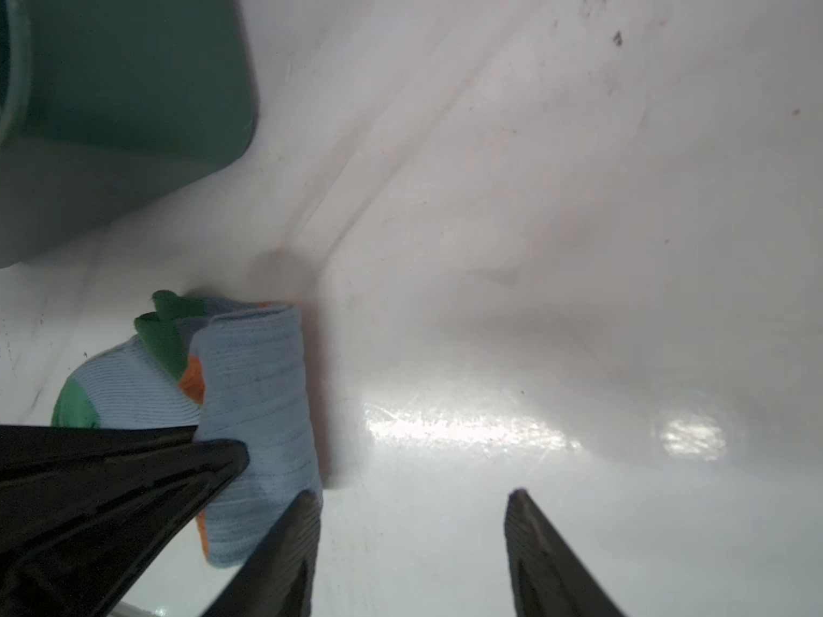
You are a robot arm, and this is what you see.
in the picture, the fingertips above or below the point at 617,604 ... above
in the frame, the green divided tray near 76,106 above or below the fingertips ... above
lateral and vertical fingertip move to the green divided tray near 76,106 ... 93 millimeters left; 89 millimeters up
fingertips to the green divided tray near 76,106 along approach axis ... 55 millimeters
